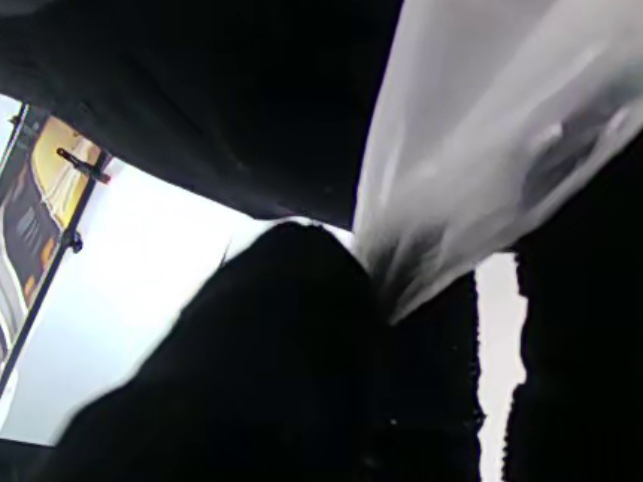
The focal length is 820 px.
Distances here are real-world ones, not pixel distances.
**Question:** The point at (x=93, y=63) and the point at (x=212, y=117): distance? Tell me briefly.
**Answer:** Approximately 2.1 cm.

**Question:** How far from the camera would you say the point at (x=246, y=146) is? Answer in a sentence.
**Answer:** I'd estimate 16.7 cm.

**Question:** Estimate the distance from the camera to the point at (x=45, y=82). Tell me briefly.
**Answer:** Roughly 17.4 cm.

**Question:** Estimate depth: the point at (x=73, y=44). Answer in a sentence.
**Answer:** The camera is 16.5 cm from the point at (x=73, y=44).

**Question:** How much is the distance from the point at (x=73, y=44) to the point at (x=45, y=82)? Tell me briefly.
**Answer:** Close to 1.3 cm.

